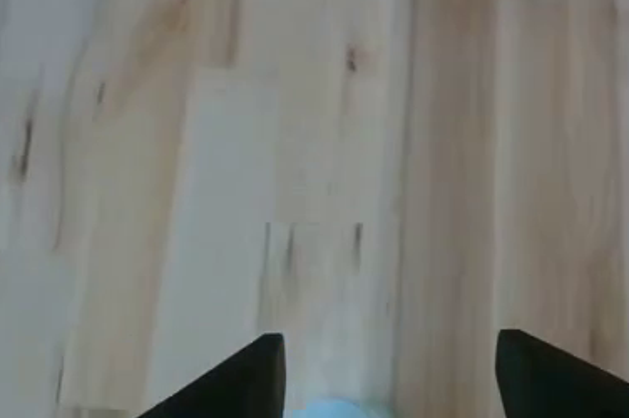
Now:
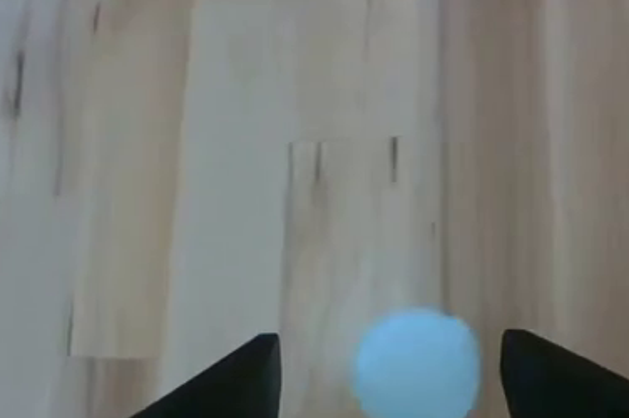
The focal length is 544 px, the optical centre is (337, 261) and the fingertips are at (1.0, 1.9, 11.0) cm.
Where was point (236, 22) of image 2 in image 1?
[227, 109]
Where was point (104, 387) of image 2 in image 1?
out of view
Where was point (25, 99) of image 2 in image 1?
[32, 164]
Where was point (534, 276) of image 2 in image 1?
[473, 357]
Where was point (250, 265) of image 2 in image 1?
[225, 331]
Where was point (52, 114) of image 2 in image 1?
[56, 180]
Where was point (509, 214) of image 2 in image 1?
[454, 301]
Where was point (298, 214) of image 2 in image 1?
[271, 290]
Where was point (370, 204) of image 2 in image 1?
[335, 284]
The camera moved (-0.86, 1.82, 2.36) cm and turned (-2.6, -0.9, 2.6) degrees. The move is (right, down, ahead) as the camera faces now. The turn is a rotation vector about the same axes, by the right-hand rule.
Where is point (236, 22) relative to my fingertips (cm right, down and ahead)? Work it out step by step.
Match in image 1: (227, 109)
Lens distortion: small
Corrected for the turn = (227, 109) rotated by (2.6, 0.9, -2.6) degrees = (227, 88)
Parallax in y = 88 - 22 = 66 px
Pixels from centre = 88 - 261 = -173 px
Depth = (focal length * move down - pixels from centre * move ahead) / parallax = (544 * 1.82 - (-173) * 2.36) / 66 = (990.08 - (-408.28)) / 66 = 1398.36 / 66 = 21.2 cm
Right of the camera = (x - centre x) * depth / focal length = (236 - 337) * 21.2 / 544 = -3.9 cm
Down from the camera = (y - centre y) * depth / focal length = (22 - 261) * 21.2 / 544 = -9.3 cm
Offset = (right, down, depth) - fingertips = (-3.9, -9.3, 21.2) - (1.0, 1.9, 11.0) = (-4.9, -11.2, 10.2) cm
Between the fingers? no
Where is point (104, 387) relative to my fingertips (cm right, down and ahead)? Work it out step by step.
Match in image 1: out of view, so can't triangulate
Depth by eye ~ 19.5 cm
Right of the camera = (x - centre x) * depth / focal length = (104 - 337) * 19.5 / 544 = -8.4 cm
Down from the camera = (y - centre y) * depth / focal length = (387 - 261) * 19.5 / 544 = 4.5 cm
Offset = (right, down, depth) - fingertips = (-8.4, 4.5, 19.5) - (1.0, 1.9, 11.0) = (-9.4, 2.6, 8.5) cm
Between the fingers? no
